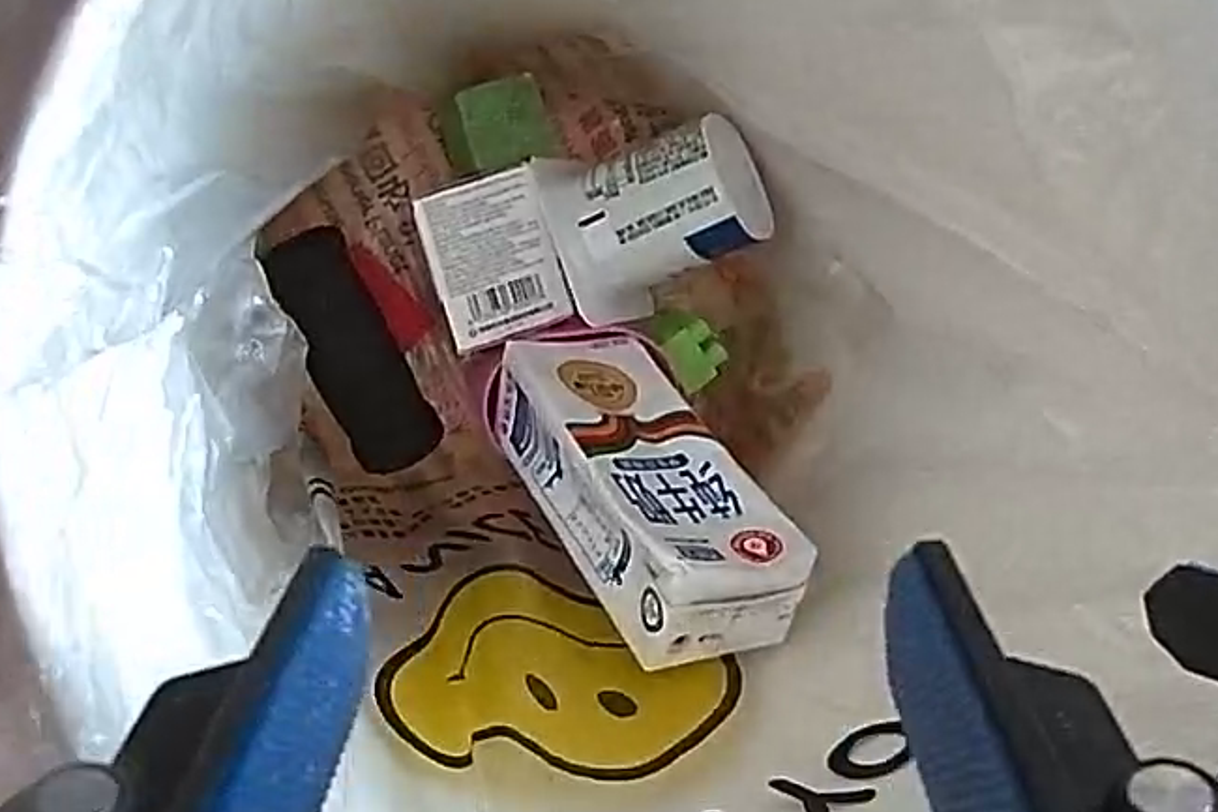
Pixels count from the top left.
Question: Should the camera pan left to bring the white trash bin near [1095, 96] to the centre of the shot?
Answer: no

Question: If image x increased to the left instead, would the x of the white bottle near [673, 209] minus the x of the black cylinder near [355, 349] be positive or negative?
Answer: negative

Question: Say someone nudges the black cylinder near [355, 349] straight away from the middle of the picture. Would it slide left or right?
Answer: left

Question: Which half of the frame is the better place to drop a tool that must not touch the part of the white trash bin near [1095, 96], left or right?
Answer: left

